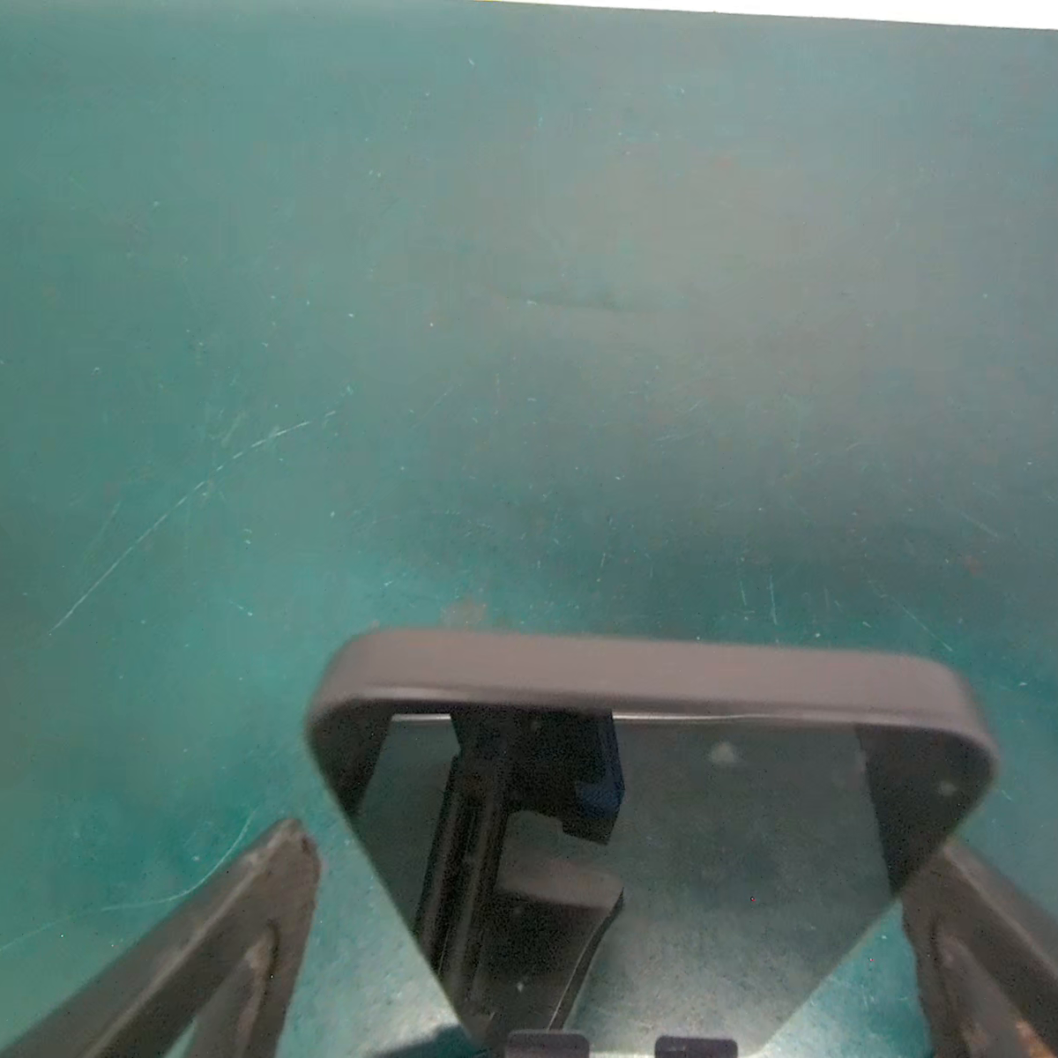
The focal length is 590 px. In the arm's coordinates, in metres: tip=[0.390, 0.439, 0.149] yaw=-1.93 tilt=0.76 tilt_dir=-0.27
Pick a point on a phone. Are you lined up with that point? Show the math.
Phone: pixel (646, 668)
Where the gripper would land if lowered straight down: (626, 767)
Gap right in the image: about 0.009 m
Gap up in the image: about 0.024 m
Image right, in the arm's axes = (cos(yaw), sin(yaw)) = (cos(-1.93), sin(-1.93)) = (-0.352, -0.936)
Image up, in the arm's axes = (-sin(yaw), cos(yaw)) = (0.936, -0.352)
Move = gap right * image right + gap up * image up = 0.009 * (-0.352, -0.936) + 0.024 * (0.936, -0.352) = (0.019, -0.017) m
New position = tip + move = (0.390, 0.439) + (0.019, -0.017) = (0.409, 0.422) m
Length of the move = sqrt(0.019^2 + (-0.017)^2) = 0.025 m
Lined up (within 0.02 m)? 0.025 >= 0.02, so no
